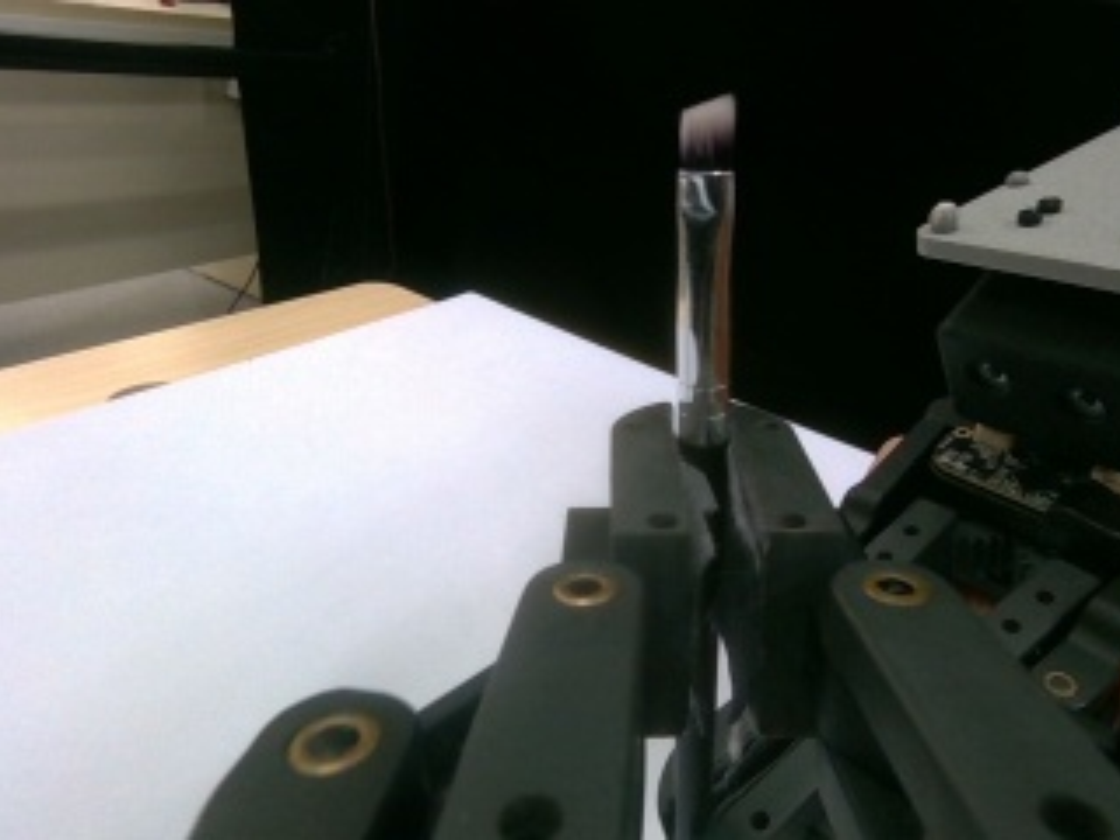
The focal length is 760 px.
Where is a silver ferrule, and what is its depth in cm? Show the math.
Pixel: (708, 187)
Edges: (705, 173), (705, 446)
Apparent size = 446 - 173 = 273 px
True size ~ 3.3 cm
Distance = focal length * true size / apparent size = 760 * 3.3 / 273 = 9.2 cm
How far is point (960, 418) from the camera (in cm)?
17.8
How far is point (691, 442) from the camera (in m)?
0.10
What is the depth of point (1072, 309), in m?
0.14
